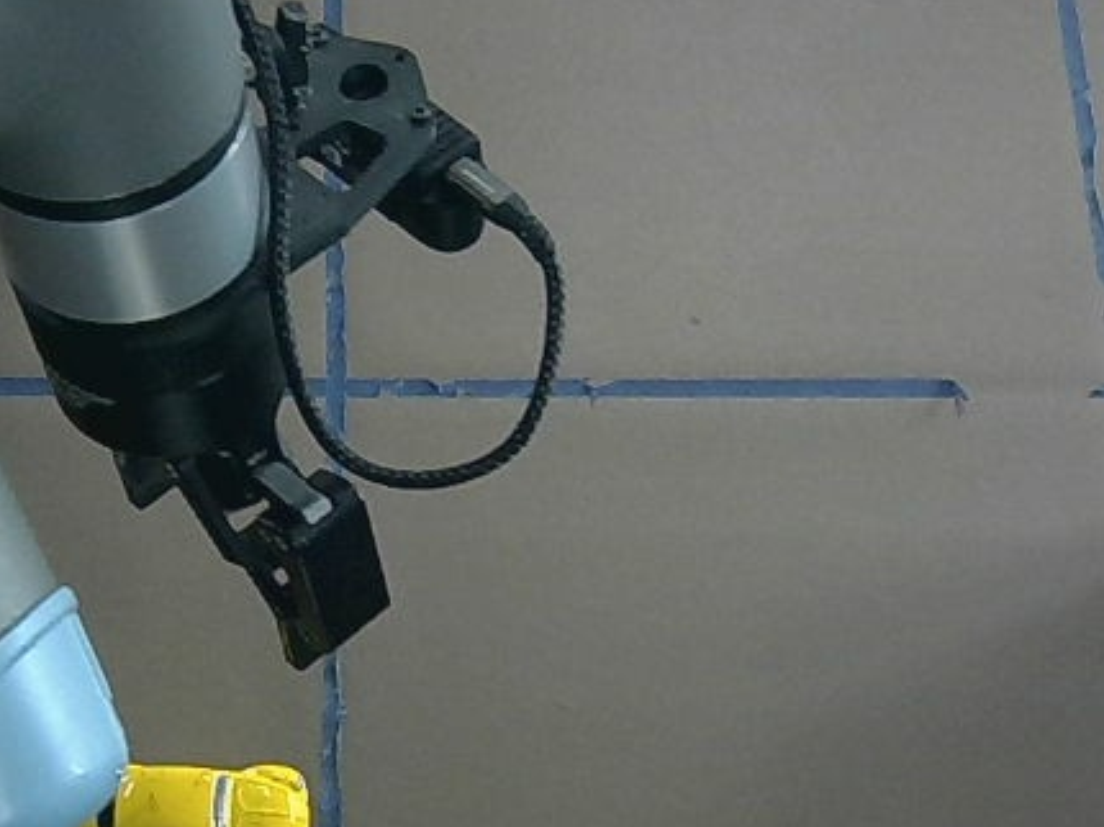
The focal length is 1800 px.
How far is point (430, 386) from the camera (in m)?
0.90
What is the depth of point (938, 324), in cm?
91.2
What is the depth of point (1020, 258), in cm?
93.0
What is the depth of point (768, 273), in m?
0.93
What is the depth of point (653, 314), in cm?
91.3
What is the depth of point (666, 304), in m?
0.92
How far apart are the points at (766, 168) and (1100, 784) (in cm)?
35.7
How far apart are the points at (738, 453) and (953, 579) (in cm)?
12.0
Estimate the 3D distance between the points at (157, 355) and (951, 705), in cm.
50.3
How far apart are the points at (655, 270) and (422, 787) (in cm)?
30.0
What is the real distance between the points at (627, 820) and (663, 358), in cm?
23.8
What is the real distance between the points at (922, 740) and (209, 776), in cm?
33.1
